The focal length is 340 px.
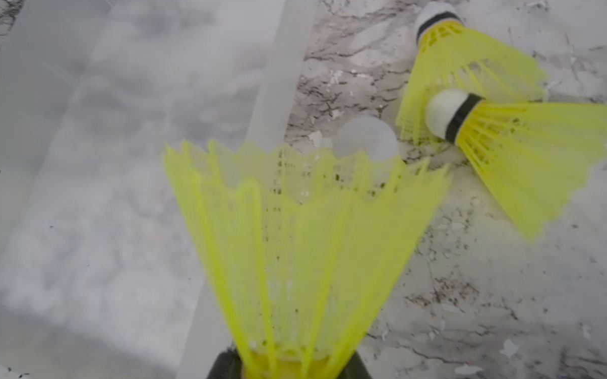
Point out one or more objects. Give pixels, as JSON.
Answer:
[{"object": "neon yellow-green plastic shuttlecock", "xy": [295, 247]}]

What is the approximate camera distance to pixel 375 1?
0.764 feet

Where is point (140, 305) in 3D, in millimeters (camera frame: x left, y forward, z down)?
(94, 190, 62)

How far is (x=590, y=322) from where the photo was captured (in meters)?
0.168

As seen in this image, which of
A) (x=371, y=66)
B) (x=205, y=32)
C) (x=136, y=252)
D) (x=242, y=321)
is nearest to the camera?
(x=242, y=321)

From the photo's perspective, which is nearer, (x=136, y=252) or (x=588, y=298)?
(x=588, y=298)

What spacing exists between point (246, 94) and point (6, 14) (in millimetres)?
240

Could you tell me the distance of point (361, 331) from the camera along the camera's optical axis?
0.262ft

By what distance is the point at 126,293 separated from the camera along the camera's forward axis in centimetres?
19.2

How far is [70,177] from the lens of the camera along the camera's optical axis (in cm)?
21.8

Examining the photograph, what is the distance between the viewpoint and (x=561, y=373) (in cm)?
16.4

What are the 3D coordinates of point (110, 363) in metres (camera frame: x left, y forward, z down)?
(0.108, 0.183, 0.090)

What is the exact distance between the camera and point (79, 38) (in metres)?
0.234

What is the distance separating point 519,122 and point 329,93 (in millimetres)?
102

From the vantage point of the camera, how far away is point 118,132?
0.734 feet

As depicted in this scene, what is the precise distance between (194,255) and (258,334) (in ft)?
0.421

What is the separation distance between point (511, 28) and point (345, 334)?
218mm
